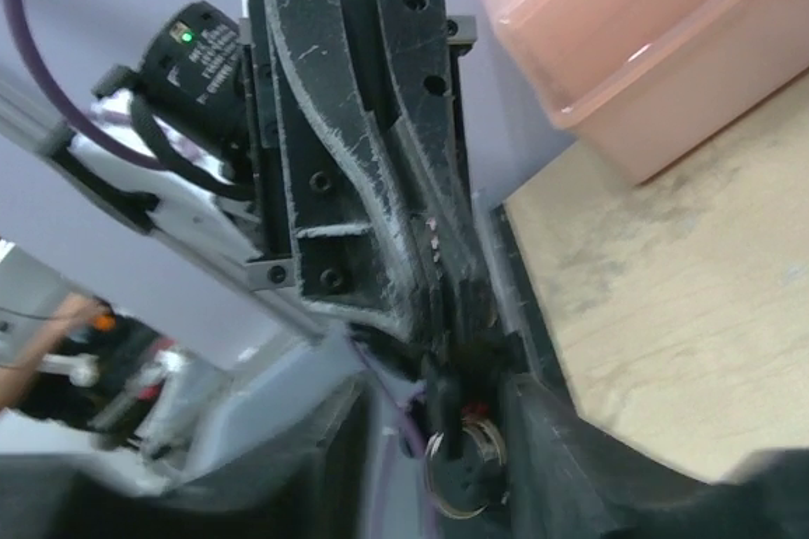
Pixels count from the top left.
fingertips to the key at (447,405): 1.7 cm
